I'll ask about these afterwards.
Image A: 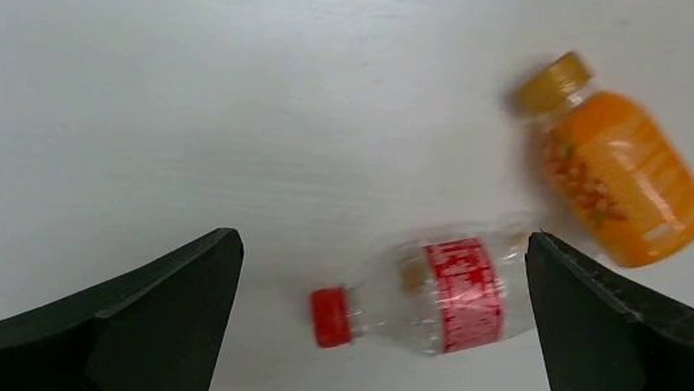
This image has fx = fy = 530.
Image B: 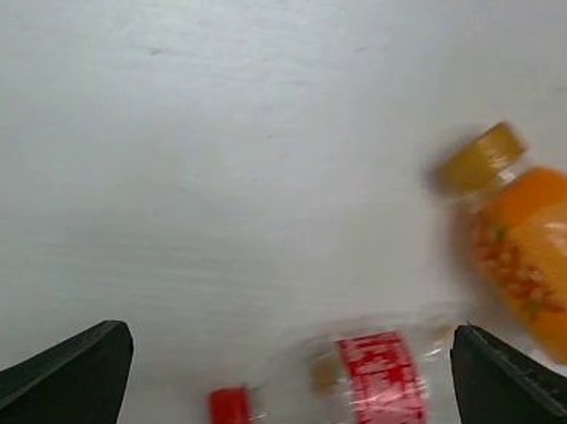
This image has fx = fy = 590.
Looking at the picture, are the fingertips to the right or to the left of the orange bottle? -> left
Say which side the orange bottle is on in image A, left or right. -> right
